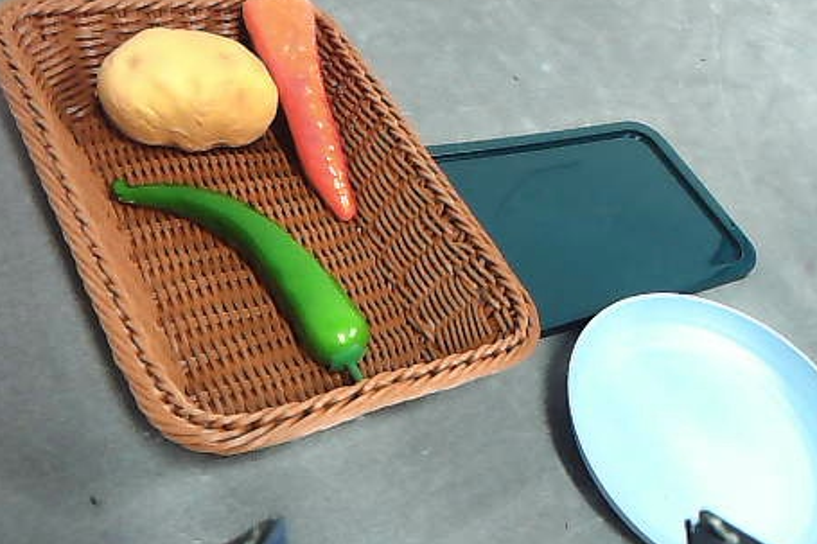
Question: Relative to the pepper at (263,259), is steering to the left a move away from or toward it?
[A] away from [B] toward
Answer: B

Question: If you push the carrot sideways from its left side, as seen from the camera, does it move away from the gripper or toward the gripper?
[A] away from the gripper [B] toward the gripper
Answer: B

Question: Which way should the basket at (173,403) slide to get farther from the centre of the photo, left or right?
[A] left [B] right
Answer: A

